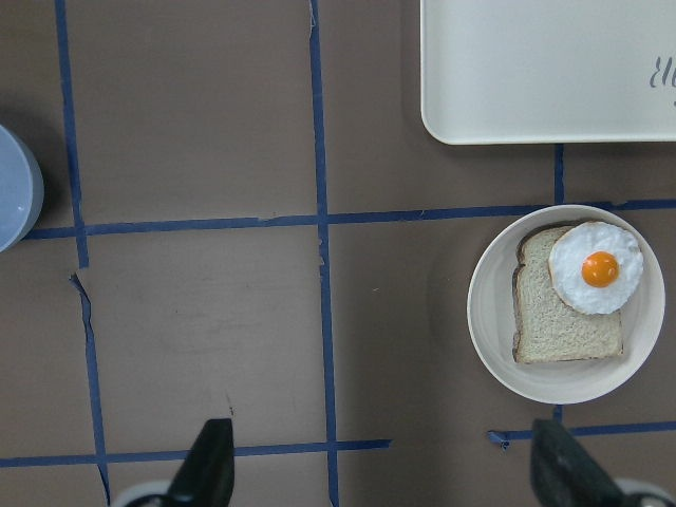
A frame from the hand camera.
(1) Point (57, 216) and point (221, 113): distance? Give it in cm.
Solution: 19.2
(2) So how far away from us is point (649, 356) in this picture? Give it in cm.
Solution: 51.8
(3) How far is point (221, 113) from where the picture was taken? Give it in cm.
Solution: 47.9
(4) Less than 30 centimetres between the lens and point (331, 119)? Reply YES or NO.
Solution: NO
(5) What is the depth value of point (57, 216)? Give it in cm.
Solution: 48.4
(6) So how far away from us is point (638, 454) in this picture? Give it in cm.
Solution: 52.9
